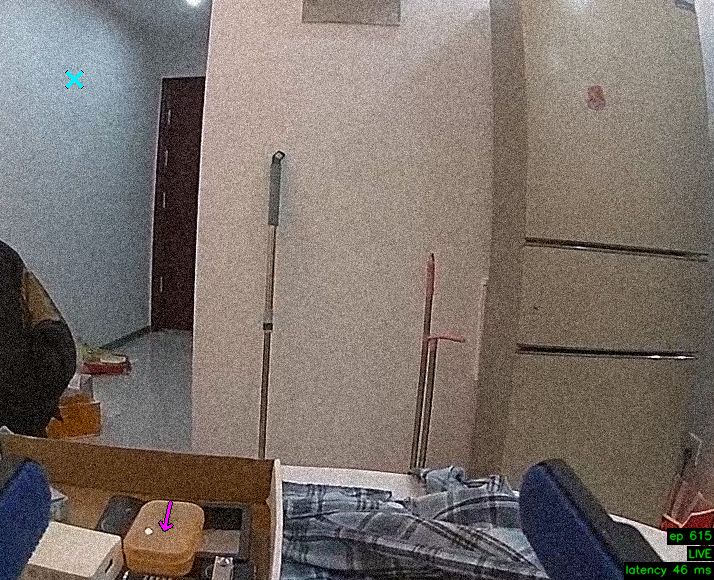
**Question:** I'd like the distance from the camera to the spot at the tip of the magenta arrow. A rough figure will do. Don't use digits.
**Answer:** One foot.

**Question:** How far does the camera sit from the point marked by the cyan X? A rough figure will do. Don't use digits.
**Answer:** Ten feet.

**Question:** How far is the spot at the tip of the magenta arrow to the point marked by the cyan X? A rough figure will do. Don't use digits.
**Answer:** Eleven feet.

